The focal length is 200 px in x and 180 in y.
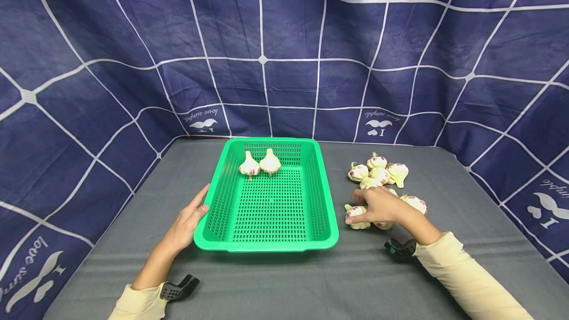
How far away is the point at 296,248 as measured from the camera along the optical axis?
35.9 centimetres

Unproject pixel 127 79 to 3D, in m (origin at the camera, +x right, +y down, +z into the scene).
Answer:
(-0.373, -0.208, 0.475)

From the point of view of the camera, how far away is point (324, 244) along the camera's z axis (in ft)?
1.21

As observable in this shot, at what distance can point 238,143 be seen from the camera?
59.3 centimetres

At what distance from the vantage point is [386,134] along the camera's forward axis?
733mm

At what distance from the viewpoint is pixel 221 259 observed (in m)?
0.43

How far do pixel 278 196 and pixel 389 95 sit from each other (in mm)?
458

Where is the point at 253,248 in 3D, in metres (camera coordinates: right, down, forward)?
(-0.061, 0.171, 0.357)

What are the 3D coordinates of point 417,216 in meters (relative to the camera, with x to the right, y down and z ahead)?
(0.250, 0.122, 0.396)

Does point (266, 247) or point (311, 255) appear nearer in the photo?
point (266, 247)

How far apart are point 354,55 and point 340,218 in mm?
469

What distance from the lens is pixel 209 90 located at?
0.62m

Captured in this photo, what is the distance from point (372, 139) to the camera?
750mm

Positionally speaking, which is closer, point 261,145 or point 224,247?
point 224,247

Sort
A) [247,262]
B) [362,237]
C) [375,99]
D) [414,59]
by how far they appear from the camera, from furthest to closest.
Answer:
[375,99]
[414,59]
[362,237]
[247,262]

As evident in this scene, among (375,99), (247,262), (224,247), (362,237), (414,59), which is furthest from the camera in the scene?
(375,99)

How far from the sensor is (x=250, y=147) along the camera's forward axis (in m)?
0.60

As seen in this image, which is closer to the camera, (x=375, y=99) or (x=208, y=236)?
(x=208, y=236)

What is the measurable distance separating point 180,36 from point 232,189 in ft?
1.45

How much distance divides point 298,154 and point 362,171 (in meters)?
0.19

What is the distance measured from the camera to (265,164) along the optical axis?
1.911 ft

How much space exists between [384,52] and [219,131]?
56.5cm

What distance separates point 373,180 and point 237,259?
409 millimetres
